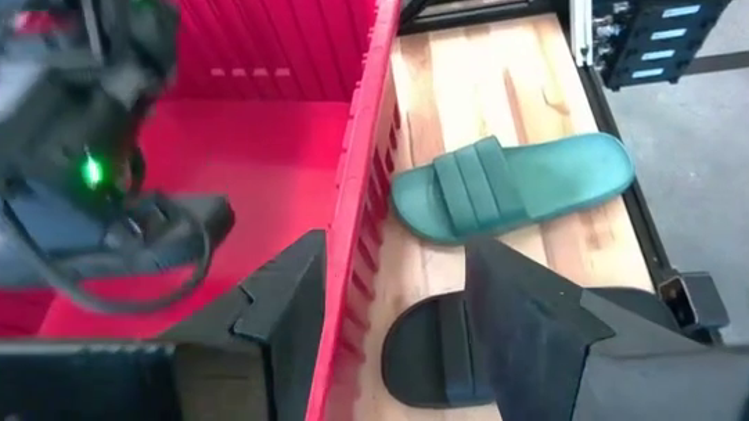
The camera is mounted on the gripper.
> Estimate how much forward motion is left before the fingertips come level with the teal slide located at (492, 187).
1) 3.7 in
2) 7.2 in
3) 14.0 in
3)
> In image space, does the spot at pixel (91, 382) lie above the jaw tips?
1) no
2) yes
1)
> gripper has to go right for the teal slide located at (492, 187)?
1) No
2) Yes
2)
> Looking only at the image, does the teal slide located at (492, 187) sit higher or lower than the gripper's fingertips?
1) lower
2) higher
2)
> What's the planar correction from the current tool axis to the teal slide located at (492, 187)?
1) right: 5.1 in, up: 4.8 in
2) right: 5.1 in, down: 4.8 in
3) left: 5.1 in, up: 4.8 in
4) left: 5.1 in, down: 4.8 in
2)
